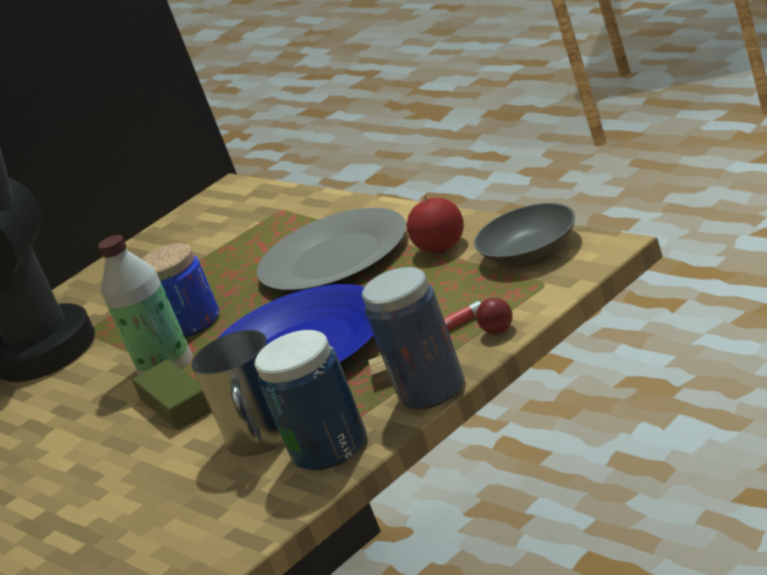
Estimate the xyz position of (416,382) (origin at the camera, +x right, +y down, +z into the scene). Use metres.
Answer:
(0.034, 0.097, 1.809)

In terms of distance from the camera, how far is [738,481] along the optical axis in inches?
106.65

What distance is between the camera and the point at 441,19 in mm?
5086

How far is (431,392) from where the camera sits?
1.814 m

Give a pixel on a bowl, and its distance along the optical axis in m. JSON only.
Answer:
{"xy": [525, 233], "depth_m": 2.098}

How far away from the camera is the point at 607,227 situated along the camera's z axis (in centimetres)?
359.8

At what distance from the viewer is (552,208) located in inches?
82.26

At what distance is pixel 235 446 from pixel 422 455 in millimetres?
205

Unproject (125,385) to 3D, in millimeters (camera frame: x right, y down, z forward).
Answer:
(-308, 117, 2105)

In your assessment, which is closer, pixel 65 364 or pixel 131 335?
pixel 131 335

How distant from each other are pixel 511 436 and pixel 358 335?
1078mm

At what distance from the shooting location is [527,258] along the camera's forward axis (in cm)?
201.1

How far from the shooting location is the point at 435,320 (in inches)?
70.67

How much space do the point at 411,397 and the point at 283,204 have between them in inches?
26.67

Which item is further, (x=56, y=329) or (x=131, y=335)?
(x=56, y=329)

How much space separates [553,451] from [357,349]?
107.1 cm

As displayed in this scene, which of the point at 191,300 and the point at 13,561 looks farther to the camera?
the point at 191,300

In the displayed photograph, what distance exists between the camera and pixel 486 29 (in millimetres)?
4888
